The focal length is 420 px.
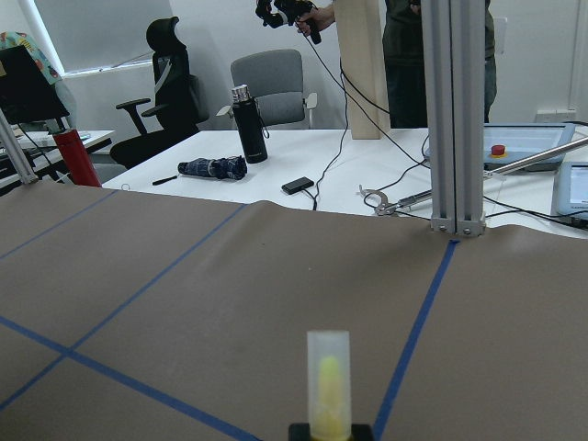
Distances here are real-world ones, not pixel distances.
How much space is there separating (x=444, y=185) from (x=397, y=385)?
0.276 meters

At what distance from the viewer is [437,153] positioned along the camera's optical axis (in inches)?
21.42

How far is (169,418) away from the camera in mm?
426

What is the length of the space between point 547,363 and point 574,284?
0.126m

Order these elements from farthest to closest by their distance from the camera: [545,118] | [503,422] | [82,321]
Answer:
[545,118]
[82,321]
[503,422]

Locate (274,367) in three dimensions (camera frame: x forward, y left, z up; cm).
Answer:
(45.7, 2.2, -16.0)

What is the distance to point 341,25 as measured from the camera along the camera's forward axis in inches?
45.49

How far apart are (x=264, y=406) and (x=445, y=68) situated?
16.41 inches

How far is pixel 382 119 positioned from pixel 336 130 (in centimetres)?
19.9

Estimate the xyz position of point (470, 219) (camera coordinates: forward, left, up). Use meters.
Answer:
(0.572, -0.238, 0.000)

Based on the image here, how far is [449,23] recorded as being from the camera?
0.463 meters

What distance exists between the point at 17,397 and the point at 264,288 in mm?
316

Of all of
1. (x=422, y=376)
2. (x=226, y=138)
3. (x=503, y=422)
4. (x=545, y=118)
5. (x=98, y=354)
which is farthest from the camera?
(x=545, y=118)

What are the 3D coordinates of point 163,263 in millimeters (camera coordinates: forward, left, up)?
(693, 214, -72)

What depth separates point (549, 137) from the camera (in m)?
0.981

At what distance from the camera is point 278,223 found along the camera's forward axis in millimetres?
731

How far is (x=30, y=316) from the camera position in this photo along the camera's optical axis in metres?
0.636

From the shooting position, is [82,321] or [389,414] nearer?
[389,414]

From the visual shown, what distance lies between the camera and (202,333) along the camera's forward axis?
528mm

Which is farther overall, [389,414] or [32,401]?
[32,401]

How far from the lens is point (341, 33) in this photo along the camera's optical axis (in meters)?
1.167

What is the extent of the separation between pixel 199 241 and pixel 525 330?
505 millimetres

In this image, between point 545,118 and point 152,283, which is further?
point 545,118
